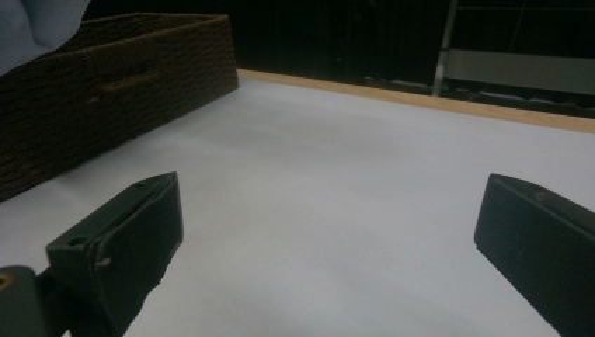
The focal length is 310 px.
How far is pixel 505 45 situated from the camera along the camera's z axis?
1.518 metres

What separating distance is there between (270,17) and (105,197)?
1648 mm

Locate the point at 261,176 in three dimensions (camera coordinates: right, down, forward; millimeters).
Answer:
(-37, 9, 323)

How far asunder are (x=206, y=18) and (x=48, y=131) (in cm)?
30.8

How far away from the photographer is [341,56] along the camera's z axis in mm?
1802

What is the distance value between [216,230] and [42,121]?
23.3 centimetres

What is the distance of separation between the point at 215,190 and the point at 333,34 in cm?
164.0

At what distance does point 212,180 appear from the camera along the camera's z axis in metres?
0.322

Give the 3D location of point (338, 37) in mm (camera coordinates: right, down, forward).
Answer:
(243, -757, 1761)

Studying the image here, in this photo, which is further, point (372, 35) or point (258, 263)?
point (372, 35)

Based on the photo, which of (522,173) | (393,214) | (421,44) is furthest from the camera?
(421,44)

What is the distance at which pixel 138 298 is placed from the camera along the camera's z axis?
0.235 feet

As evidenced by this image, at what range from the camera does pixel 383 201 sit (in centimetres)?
27.7

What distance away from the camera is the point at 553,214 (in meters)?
0.064

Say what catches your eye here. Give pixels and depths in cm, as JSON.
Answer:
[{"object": "basket", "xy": [105, 90], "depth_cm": 36.4}, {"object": "bare mat", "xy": [337, 183], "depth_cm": 30.4}]

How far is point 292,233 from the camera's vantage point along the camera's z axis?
0.253 m

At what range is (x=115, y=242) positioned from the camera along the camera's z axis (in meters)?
0.064

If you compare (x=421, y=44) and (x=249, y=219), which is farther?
(x=421, y=44)
